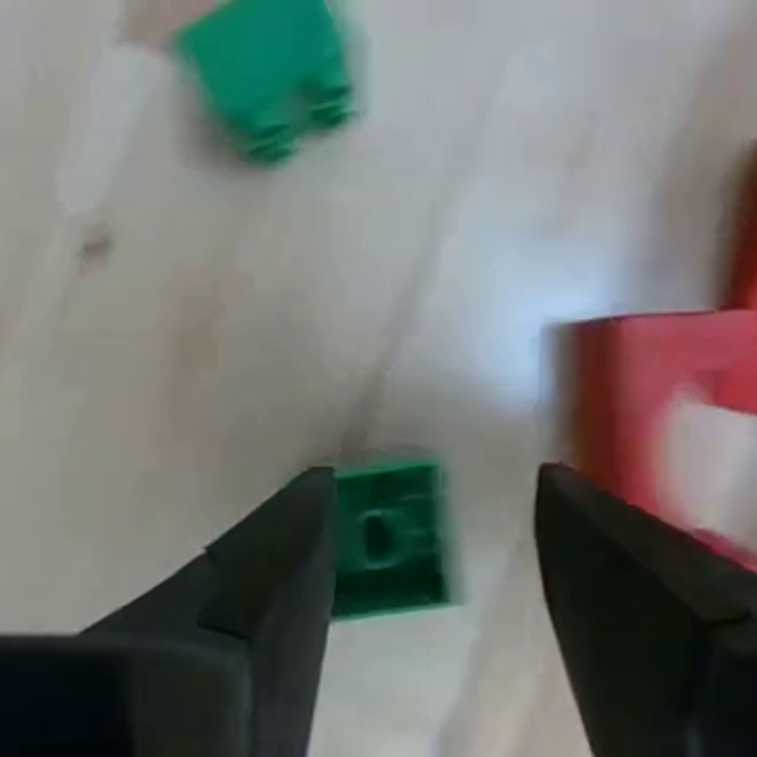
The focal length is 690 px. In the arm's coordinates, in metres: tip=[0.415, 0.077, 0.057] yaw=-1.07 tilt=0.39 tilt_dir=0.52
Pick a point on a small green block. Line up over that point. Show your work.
Small green block: at (390, 537)
Where the gripper would land: (415, 475)
Offset right in the picture ≈ -0.006 m
Offset up in the picture ≈ -0.013 m
Picture right, in the arm's axes = (cos(yaw), sin(yaw)) = (cos(-1.07), sin(-1.07)) = (0.480, -0.877)
Picture up, in the arm's axes = (-sin(yaw), cos(yaw)) = (0.877, 0.480)
Move = offset right × picture right + offset up × picture up = -0.006 × (0.480, -0.877) + (-0.013) × (0.877, 0.480) = (-0.014, -0.001) m
Target = tip + move = (0.415, 0.077) + (-0.014, -0.001) = (0.401, 0.076) m
Length of the move = √((-0.014)² + (-0.001)²) = 0.014 m
Lined up before the move (within 0.02 m)? 0.014 < 0.02, so yes
